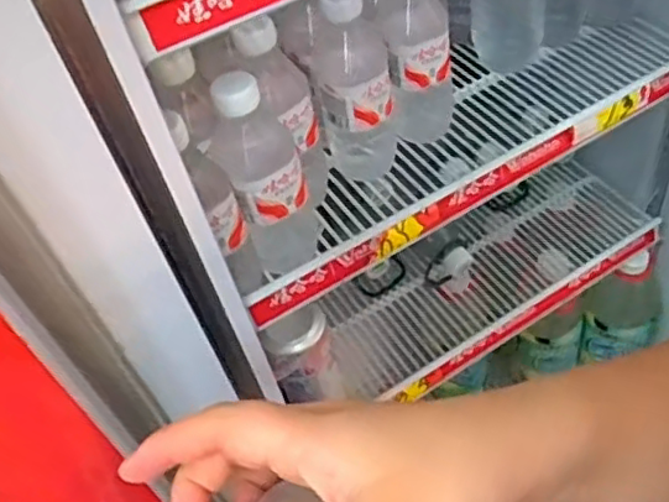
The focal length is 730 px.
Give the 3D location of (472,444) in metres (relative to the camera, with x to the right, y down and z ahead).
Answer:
(0.045, 0.063, 0.238)

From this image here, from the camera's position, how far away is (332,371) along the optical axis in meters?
0.712

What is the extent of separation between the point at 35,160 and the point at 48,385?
0.337 ft

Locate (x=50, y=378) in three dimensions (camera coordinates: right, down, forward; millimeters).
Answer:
(-128, 58, 343)

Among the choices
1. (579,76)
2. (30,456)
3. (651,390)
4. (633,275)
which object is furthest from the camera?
(633,275)

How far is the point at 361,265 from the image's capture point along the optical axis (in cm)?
59.9

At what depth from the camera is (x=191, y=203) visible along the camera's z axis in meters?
0.402

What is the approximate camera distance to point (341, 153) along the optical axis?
2.091 feet

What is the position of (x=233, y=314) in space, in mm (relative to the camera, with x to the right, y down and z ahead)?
(-65, 41, 482)

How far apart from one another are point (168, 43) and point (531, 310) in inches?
21.64

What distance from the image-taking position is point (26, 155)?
33.6 cm

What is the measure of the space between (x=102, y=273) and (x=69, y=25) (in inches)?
5.53

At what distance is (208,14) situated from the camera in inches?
15.53

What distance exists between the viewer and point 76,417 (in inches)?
14.59

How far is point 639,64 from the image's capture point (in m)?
0.747

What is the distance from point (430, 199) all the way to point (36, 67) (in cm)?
36.0

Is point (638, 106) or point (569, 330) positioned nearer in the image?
point (638, 106)

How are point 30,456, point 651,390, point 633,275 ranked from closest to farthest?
point 651,390
point 30,456
point 633,275

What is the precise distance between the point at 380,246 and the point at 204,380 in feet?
0.580

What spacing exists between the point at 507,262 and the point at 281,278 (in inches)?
15.53

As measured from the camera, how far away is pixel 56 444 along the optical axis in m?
0.378

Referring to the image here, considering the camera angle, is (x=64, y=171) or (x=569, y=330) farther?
(x=569, y=330)
